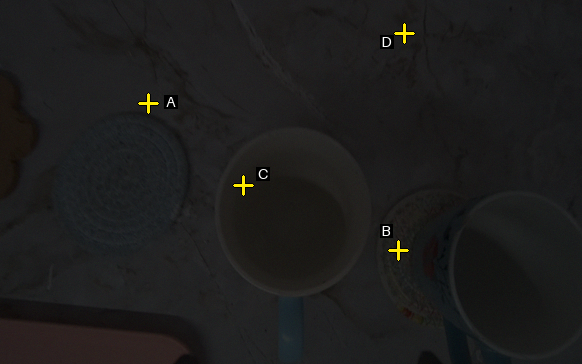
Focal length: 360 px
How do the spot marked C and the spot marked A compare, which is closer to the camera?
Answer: The spot marked C.
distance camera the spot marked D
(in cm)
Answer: 32.9 cm.
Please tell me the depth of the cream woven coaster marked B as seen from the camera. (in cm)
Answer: 29.0 cm.
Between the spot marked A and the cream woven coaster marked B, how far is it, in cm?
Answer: 24.0 cm.
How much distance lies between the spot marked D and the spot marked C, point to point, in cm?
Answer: 22.1 cm.
